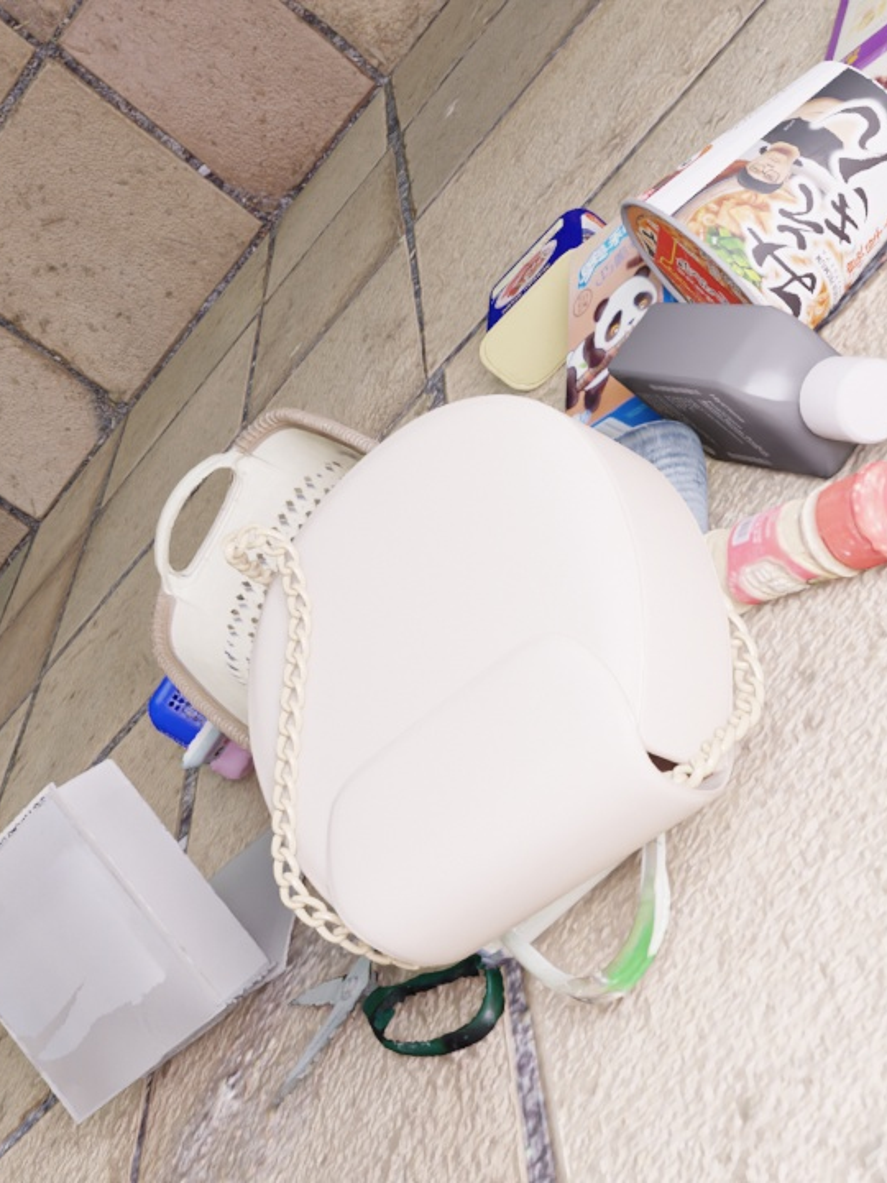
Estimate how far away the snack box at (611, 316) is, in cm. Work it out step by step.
Opposite edges: (623, 226), (606, 433)
Physical span ≈ 12.8 cm
Span in pixels = √((623 − 606)² + (433 − 226)²) = 208 px
Focal length ≈ 1510 px
Depth = focal length × physical span ÷ span in pixels = 1510 × 12.8 ÷ 208 = 92.9 cm
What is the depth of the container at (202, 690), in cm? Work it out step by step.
Opposite edges: (195, 636), (232, 779)
Physical span ≈ 11.5 cm
Span in pixels = √((232 − 195)² + (779 − 636)²) = 148 px
Depth = focal length × physical span ÷ span in pixels = 1510 × 11.5 ÷ 148 = 117.3 cm
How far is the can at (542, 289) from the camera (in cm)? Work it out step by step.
Opposite edges: (569, 209), (516, 391)
Physical span ≈ 13.9 cm
Span in pixels = √((569 − 516)² + (391 − 209)²) = 190 px
Depth = focal length × physical span ÷ span in pixels = 1510 × 13.9 ÷ 190 = 110.5 cm
